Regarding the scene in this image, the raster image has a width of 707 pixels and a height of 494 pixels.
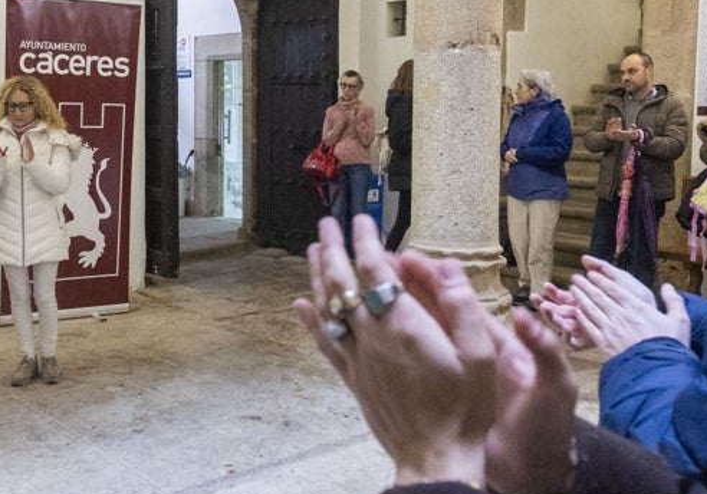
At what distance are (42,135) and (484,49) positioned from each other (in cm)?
209

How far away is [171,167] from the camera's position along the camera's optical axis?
590 cm

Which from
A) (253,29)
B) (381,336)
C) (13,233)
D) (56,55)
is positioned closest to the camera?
(381,336)

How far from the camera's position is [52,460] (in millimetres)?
3192

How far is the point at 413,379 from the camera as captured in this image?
0.74 m

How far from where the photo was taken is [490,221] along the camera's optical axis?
4531mm

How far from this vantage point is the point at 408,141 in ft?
20.4

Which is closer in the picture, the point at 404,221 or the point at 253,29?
the point at 404,221

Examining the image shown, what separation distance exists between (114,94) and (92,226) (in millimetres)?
803

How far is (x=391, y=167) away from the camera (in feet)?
20.8

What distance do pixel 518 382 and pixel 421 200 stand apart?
3.62 m

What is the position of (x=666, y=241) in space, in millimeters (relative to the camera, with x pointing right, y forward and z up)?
(1775, 5643, 50)

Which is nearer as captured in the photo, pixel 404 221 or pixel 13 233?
pixel 13 233

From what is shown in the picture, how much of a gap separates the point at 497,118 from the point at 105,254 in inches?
94.6

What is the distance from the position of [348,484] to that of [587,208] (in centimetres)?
456

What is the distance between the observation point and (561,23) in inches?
313

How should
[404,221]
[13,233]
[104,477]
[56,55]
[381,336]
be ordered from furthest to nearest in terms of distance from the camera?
[404,221], [56,55], [13,233], [104,477], [381,336]

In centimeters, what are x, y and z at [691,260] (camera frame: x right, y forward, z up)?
(176, 520, -5)

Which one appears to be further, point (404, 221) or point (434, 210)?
point (404, 221)

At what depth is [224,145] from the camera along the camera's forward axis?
11.2 meters

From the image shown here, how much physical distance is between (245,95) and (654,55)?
355cm

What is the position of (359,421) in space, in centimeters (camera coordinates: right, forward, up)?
(1, 378, -70)

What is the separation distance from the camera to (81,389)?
3.97 metres
